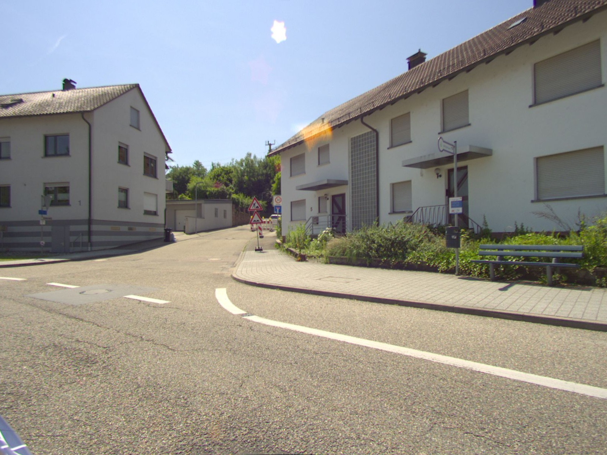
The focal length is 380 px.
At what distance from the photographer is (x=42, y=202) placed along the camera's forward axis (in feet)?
69.9

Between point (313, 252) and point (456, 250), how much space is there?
7.34 m

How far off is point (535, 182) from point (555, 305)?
20.5 feet

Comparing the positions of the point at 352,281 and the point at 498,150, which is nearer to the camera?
the point at 352,281

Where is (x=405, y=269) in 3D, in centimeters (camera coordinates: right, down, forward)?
(292, 116, 1098)

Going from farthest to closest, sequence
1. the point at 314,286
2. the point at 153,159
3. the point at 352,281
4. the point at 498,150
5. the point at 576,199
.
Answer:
the point at 153,159
the point at 498,150
the point at 576,199
the point at 352,281
the point at 314,286

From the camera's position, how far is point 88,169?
826 inches

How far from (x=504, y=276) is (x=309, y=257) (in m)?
8.07

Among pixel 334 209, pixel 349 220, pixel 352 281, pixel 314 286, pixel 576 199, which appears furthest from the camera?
pixel 334 209

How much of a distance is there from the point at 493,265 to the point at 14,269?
1696 cm

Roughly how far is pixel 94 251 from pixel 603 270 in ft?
72.4

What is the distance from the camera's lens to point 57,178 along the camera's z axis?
69.6 feet

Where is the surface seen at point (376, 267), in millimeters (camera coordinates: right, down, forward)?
(2234, 1193, 11799)

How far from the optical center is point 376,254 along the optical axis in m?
11.9

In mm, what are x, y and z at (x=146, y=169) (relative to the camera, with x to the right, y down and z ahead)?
(-12342, -4455, 29211)

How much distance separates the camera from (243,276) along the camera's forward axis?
10946mm

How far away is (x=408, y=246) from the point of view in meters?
11.5

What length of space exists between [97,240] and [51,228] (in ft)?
8.88

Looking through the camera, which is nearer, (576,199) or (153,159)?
(576,199)

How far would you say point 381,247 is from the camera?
1181 centimetres

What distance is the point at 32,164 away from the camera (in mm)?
21460

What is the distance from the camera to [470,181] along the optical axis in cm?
1322

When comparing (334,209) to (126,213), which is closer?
(334,209)
